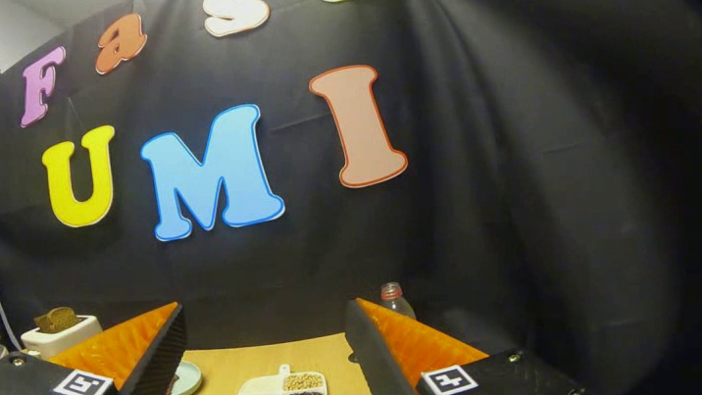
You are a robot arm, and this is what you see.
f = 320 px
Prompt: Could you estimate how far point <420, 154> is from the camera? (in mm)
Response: About 696 millimetres from the camera.

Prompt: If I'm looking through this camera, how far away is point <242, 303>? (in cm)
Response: 67.1 centimetres or so.

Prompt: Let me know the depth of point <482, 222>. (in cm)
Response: Point <482, 222> sits about 67.3 centimetres away.

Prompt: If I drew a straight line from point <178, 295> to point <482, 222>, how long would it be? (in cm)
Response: Best guess: 74.2 centimetres.

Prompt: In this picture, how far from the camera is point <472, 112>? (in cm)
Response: It's roughly 64.7 centimetres from the lens.

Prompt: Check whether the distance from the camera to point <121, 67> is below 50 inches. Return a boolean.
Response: True

